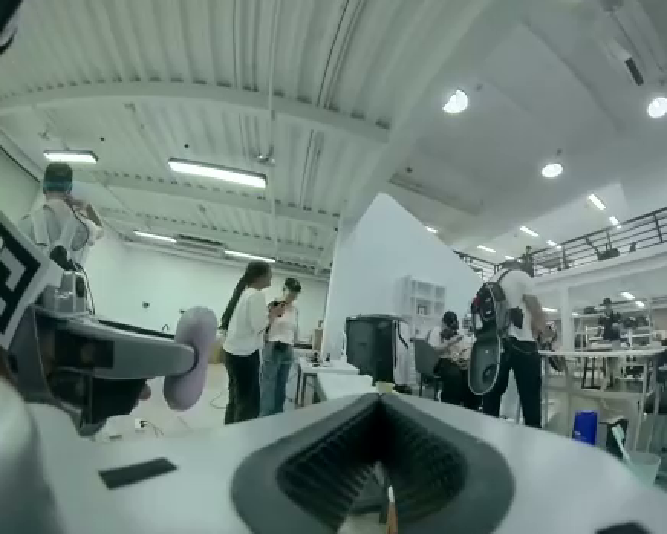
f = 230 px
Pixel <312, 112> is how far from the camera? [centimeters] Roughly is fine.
The estimated depth of pixel <312, 112> from the camera is 167 cm.
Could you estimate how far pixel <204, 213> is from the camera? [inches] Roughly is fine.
Pixel <204, 213> has a depth from the camera of 156 in.
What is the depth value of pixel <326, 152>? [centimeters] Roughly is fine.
Relative to the camera, pixel <326, 152> sits at a depth of 220 cm.
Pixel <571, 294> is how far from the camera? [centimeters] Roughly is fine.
The camera sees pixel <571, 294> at a depth of 364 cm.
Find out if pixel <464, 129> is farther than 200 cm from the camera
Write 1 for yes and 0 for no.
1
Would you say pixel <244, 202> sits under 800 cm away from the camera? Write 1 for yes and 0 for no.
1
